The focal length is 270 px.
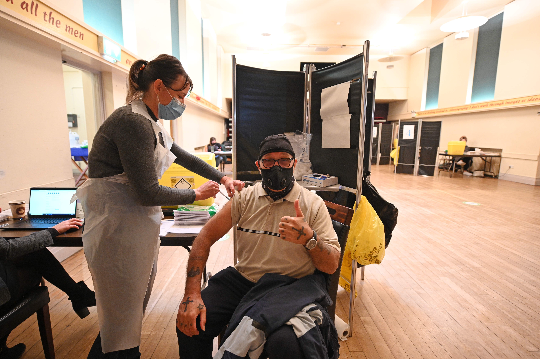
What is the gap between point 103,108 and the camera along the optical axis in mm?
4137

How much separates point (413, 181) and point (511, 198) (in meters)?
2.40

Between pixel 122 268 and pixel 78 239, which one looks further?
pixel 78 239

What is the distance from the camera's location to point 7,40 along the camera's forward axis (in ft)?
7.64

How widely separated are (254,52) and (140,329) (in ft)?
43.7

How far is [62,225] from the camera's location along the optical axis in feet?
4.84

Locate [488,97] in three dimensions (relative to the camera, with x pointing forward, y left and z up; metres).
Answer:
(8.87, -7.25, 2.71)

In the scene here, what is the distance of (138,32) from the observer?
4555mm

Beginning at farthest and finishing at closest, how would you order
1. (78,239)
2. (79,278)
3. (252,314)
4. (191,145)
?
(191,145) > (79,278) > (78,239) > (252,314)

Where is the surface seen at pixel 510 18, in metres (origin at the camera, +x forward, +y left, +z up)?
(7.89, -7.11, 4.76)

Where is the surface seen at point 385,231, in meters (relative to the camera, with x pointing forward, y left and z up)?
(2.10, -0.91, -0.41)

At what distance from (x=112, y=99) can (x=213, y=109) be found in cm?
564

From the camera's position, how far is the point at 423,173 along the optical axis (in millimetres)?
8898

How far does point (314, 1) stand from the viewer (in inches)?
304

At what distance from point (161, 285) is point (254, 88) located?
6.20 ft

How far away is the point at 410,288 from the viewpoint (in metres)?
2.36

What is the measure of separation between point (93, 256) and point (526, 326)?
2.74 meters

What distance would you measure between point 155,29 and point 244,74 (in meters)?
4.19

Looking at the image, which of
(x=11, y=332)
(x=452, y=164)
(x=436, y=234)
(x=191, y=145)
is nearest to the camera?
(x=11, y=332)

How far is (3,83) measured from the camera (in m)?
2.32

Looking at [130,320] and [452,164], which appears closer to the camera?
[130,320]

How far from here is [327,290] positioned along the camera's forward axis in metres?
1.31
